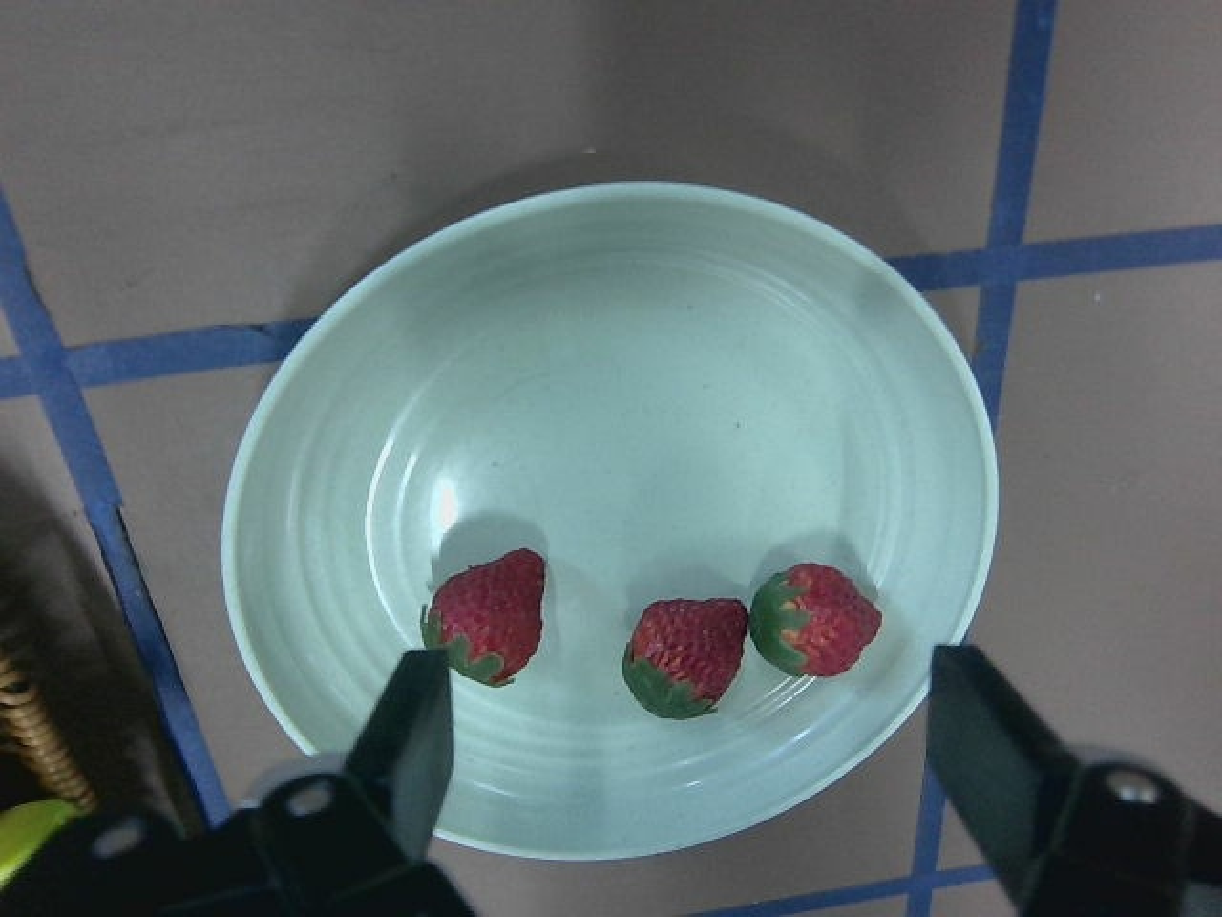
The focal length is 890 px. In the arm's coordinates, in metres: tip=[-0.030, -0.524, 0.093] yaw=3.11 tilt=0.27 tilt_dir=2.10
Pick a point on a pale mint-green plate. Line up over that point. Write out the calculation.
Pale mint-green plate: pixel (673, 390)
Spot straight below the gripper: (628, 465)
Offset right in the image ≈ 0.012 m
Offset up in the image ≈ 0.020 m
Image right, in the arm's axes = (cos(yaw), sin(yaw)) = (cos(3.11), sin(3.11)) = (-1.000, 0.032)
Image up, in the arm's axes = (-sin(yaw), cos(yaw)) = (-0.032, -1.000)
Move = offset right × image right + offset up × image up = 0.012 × (-1.000, 0.032) + 0.020 × (-0.032, -1.000) = (-0.013, -0.020) m
New position = tip + move = (-0.030, -0.524) + (-0.013, -0.020) = (-0.043, -0.544) m
Length of the move = √((-0.013)² + (-0.020)²) = 0.024 m
Lined up before the move (within 0.02 m)? 0.024 ≥ 0.02, so no
